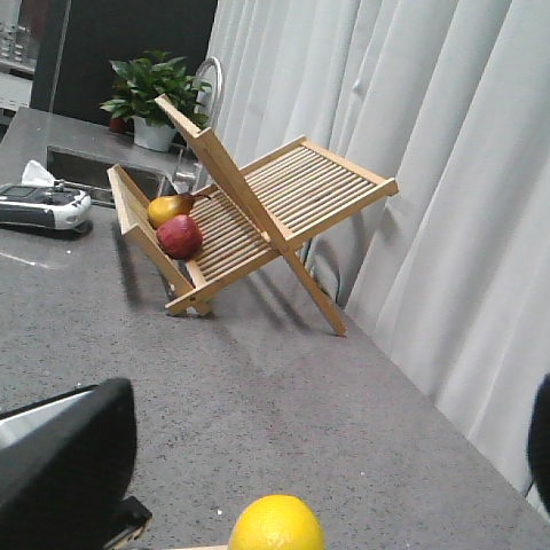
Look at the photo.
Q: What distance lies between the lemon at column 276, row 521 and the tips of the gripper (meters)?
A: It measures 0.298 m.
